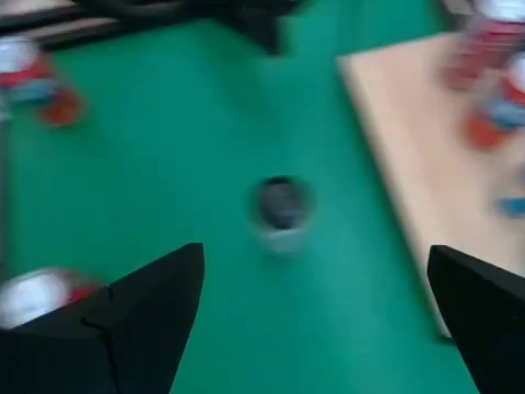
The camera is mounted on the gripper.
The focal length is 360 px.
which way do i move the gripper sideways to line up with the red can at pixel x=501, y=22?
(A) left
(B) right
(B) right
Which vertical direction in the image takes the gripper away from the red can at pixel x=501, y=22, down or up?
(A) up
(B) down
(B) down
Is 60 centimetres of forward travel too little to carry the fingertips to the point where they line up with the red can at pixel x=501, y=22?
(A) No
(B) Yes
(A) No
